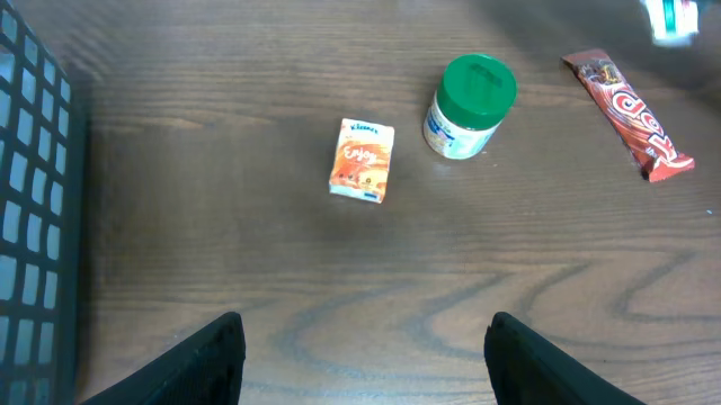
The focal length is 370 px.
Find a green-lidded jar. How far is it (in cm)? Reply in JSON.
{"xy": [474, 99], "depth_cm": 30.9}
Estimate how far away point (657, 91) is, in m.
0.432
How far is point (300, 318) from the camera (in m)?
0.314
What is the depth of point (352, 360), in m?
0.304
